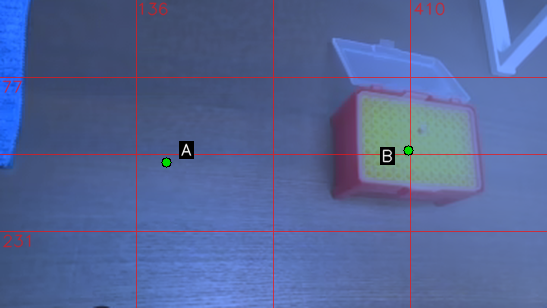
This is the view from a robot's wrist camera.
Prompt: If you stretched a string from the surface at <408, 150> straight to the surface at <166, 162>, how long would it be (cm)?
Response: approximately 20.3cm

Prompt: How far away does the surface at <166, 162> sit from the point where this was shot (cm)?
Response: approximately 40.2cm

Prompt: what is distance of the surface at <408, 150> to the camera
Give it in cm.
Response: approximately 39.9cm

